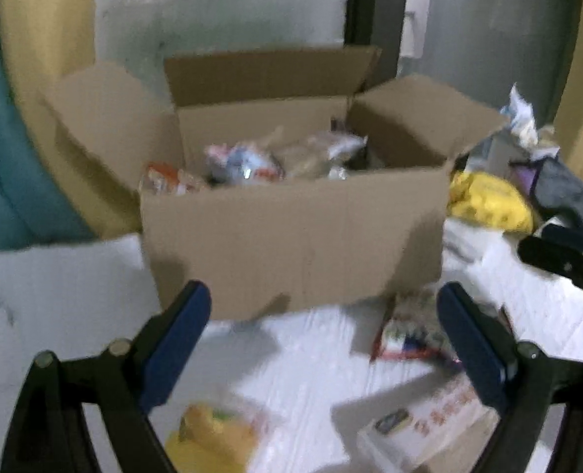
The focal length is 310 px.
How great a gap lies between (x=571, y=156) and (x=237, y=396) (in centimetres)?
77.5

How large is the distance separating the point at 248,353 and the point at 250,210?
127 mm

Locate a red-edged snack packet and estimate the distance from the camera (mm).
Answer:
(410, 330), 234 mm

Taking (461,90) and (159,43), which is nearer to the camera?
(159,43)

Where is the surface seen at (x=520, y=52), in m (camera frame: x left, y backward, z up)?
(-0.527, -0.457, 0.416)

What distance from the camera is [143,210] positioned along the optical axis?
20.5cm

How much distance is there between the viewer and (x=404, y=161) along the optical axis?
0.329m

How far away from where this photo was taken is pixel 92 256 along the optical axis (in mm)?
326

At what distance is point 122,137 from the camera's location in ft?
0.737

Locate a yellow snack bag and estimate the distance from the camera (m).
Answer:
(214, 444), 0.166 m

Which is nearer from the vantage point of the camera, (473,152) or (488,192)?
(488,192)

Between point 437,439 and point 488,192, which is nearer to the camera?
point 437,439

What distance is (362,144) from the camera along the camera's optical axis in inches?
13.75

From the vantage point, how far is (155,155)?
26.4 cm

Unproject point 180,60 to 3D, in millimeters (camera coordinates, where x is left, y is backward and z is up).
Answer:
(129, -281, 190)

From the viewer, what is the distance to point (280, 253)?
238 millimetres

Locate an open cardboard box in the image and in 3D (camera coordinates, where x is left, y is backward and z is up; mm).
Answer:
(294, 240), at (-2, -237, -3)

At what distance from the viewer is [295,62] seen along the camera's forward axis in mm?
323

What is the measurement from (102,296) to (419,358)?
0.325 metres

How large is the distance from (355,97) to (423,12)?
21.6cm
